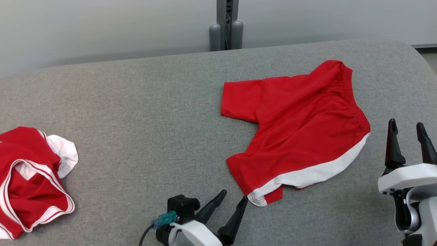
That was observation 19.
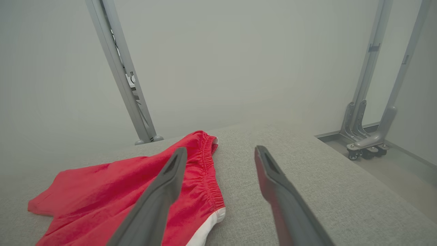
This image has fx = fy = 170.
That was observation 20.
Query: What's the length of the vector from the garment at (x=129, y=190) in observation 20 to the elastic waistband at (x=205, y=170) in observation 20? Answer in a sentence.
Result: The estimated distance from the elastic waistband at (x=205, y=170) in observation 20 to the garment at (x=129, y=190) in observation 20 is 0.112 m.
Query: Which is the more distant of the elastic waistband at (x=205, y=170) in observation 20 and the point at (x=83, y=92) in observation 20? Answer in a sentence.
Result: Depth comparison of the elastic waistband at (x=205, y=170) in observation 20 and the point at (x=83, y=92) in observation 20: the farther is the point at (x=83, y=92) in observation 20.
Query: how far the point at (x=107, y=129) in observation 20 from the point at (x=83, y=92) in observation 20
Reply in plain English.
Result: Straight-line distance, the point at (x=107, y=129) in observation 20 to the point at (x=83, y=92) in observation 20: 0.147 m.
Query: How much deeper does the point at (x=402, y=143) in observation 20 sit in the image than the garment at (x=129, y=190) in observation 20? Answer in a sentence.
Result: The front-to-back separation from the garment at (x=129, y=190) in observation 20 back to the point at (x=402, y=143) in observation 20 is 0.444 m.
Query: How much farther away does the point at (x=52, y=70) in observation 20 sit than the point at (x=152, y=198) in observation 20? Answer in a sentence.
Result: From the camera, the point at (x=52, y=70) in observation 20 is more distant than the point at (x=152, y=198) in observation 20 by 0.441 m.
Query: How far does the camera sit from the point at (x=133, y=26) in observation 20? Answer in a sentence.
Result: The camera sees the point at (x=133, y=26) in observation 20 at a depth of 0.517 m.
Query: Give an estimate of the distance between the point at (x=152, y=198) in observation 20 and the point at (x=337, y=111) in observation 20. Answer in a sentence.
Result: In the real scene, the point at (x=152, y=198) in observation 20 and the point at (x=337, y=111) in observation 20 are separated by 1.007 m, point to point.
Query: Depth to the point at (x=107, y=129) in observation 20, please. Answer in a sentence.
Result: The point at (x=107, y=129) in observation 20 has a depth from the camera of 0.639 m.
